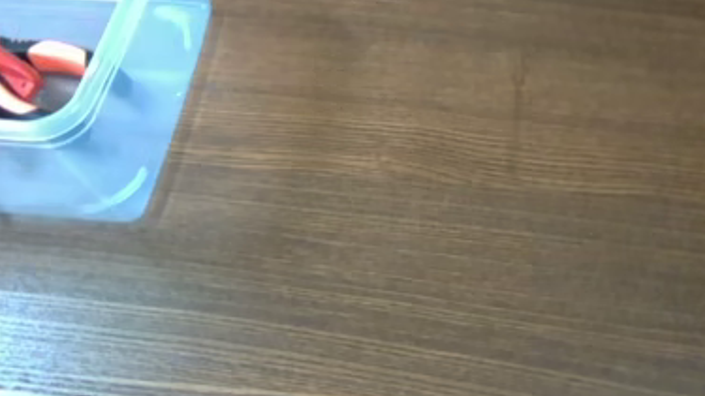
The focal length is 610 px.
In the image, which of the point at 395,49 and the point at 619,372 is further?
the point at 395,49

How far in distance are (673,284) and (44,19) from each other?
404mm

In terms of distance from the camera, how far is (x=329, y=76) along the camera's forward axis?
0.37 m

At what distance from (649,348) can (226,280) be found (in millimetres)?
207

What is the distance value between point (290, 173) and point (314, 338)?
3.70 inches

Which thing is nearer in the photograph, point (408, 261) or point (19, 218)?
point (408, 261)

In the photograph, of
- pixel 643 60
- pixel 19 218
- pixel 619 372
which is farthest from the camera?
pixel 643 60

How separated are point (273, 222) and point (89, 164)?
92 mm

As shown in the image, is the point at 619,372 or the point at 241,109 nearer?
the point at 619,372

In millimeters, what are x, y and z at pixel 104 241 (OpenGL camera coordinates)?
(-126, -22, -323)

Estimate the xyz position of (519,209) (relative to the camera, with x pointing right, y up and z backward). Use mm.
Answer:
(89, -6, -318)

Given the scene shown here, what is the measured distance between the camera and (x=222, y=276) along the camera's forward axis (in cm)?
30.9

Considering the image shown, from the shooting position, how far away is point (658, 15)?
38.5 cm

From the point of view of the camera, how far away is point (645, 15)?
0.39 metres

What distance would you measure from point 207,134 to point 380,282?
0.437 ft

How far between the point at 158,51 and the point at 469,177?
0.17 metres

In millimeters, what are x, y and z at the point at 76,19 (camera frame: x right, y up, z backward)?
(-173, 113, -402)

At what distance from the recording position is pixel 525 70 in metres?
0.37

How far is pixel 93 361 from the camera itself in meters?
0.29

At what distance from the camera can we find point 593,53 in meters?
0.37

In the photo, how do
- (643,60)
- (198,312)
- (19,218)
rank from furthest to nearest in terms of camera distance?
(643,60) > (19,218) > (198,312)

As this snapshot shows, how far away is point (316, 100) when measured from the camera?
362mm

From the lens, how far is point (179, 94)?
0.35 meters
